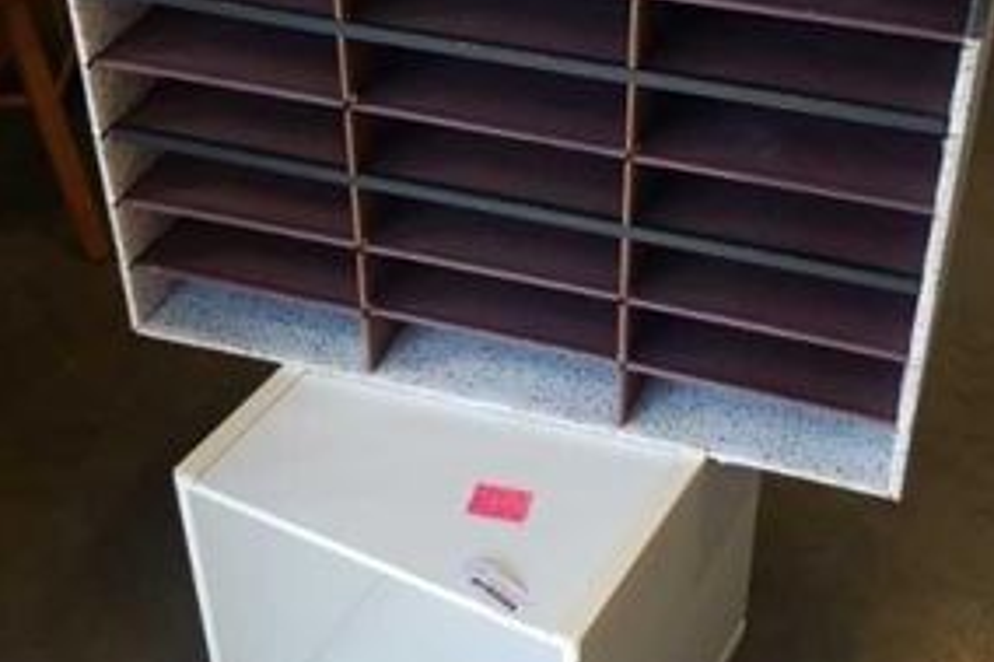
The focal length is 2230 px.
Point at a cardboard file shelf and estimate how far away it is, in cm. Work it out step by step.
Pixel: (540, 99)
Edge pixels: (71, 1), (953, 183)
Size in pixels = √((953 − 71)² + (183 − 1)²) = 901 px
Actual size ≈ 75.6 cm
Depth = focal length × actual size ÷ size in pixels = 2230 × 75.6 ÷ 901 = 187.1 cm
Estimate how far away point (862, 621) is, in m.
2.441
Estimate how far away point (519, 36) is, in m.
1.814
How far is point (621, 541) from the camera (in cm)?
193.3
